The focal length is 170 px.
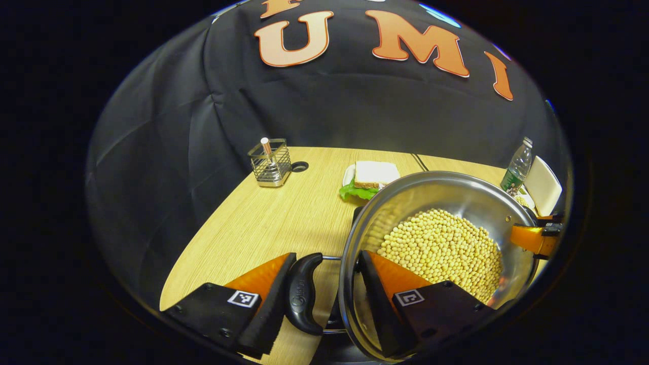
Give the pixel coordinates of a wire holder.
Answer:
(270, 163)

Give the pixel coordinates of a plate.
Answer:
(349, 175)

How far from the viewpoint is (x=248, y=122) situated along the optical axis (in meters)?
0.576

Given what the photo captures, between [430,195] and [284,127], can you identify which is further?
[284,127]

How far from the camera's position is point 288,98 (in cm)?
47.5

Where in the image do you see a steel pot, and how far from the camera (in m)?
(446, 192), 0.186 m

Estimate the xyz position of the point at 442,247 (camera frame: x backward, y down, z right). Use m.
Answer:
(-0.155, 0.096, 0.158)

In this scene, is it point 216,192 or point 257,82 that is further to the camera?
point 216,192

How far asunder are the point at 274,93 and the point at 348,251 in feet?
1.903

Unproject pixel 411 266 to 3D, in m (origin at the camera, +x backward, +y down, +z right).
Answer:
(-0.150, 0.115, 0.107)

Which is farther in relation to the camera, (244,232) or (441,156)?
(441,156)

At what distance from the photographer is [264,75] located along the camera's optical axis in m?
0.415

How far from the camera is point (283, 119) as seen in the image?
54.2 cm

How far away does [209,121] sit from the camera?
527 millimetres

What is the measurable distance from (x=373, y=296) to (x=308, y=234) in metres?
0.238

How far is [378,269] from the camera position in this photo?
102 millimetres

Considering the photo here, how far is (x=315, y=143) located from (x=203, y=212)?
2.018 ft

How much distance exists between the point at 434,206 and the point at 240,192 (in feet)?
1.485

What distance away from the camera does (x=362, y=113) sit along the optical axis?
46.1 cm

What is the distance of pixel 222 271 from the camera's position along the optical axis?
225 millimetres
